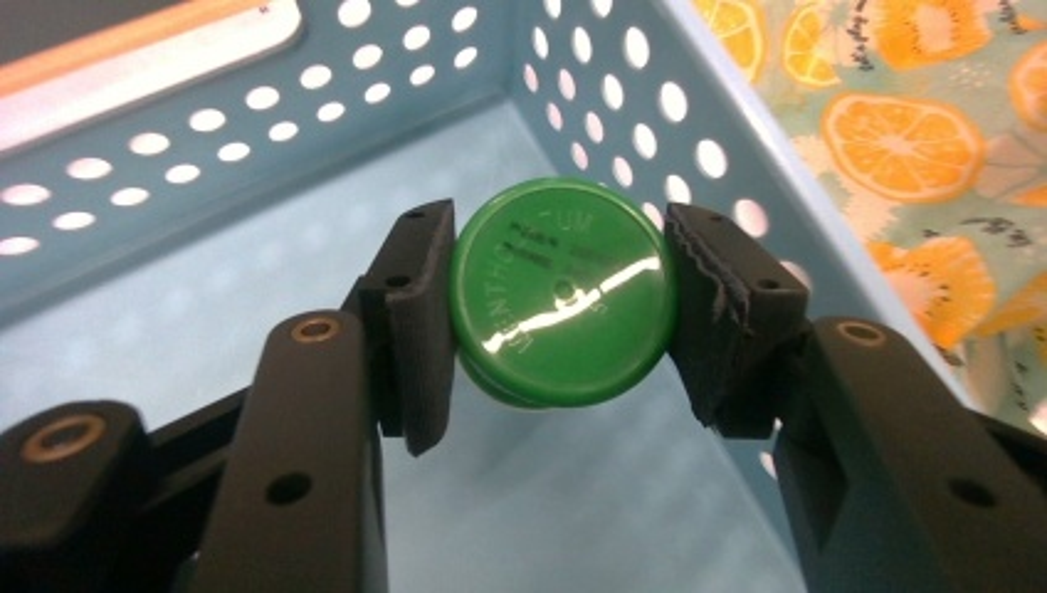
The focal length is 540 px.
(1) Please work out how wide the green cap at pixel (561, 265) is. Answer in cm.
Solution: 4 cm
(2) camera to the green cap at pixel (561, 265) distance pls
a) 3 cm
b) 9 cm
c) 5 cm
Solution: b
